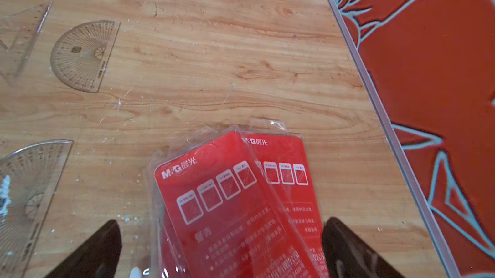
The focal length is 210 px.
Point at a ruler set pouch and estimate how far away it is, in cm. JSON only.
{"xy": [224, 176], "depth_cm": 17.6}
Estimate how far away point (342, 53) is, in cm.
32.2
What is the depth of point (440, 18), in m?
0.265
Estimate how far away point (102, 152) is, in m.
0.187
